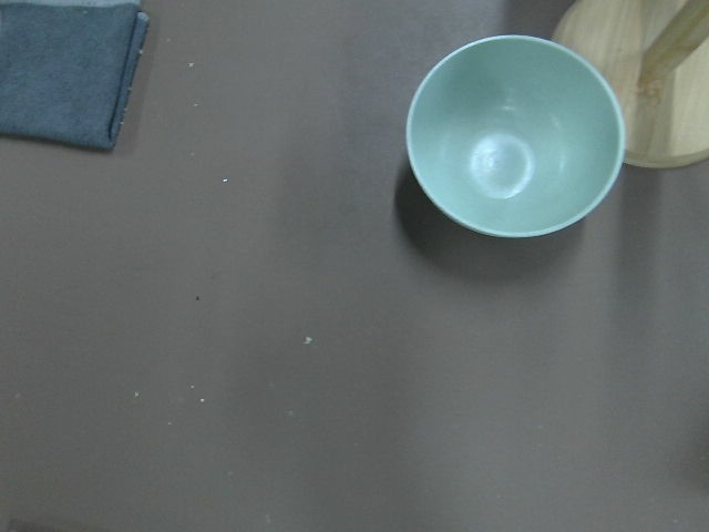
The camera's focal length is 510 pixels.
For the green bowl located at (515, 132), the width is thirteen centimetres.
The depth of the green bowl located at (515, 132) is thirty-seven centimetres.
